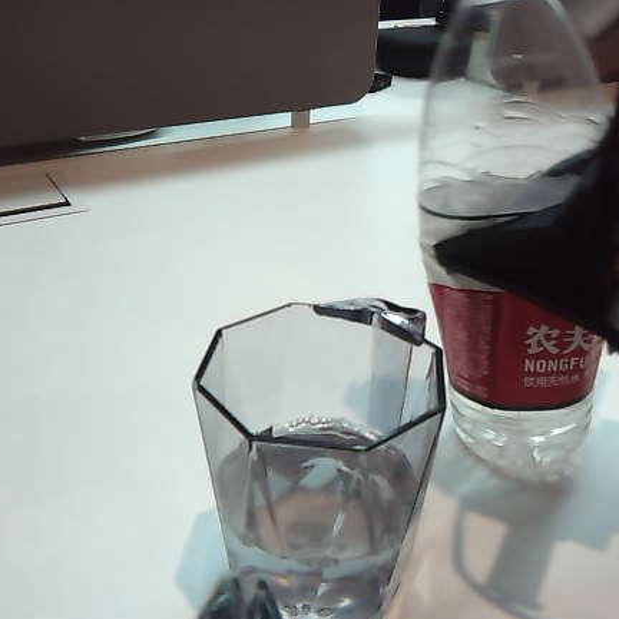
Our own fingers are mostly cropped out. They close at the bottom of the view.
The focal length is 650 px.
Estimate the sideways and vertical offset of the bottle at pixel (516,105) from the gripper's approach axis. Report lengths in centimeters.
right 7.9 centimeters, up 4.2 centimeters
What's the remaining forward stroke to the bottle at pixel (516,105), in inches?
6.8 inches
